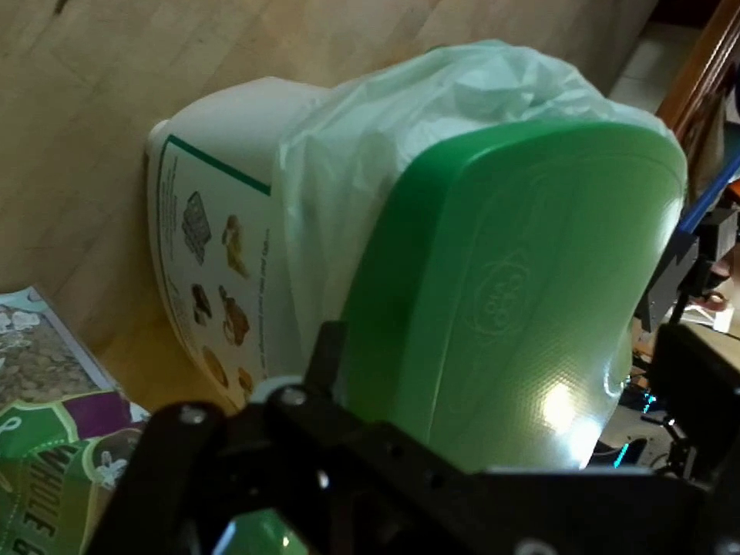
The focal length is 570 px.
Of the two, the spot at pixel (731, 511) and the spot at pixel (300, 193), the one nearest the camera is the spot at pixel (731, 511).
The spot at pixel (89, 110) lies at roughly 28.5 centimetres from the camera.
The depth of the spot at pixel (368, 69) is 41.5 centimetres.
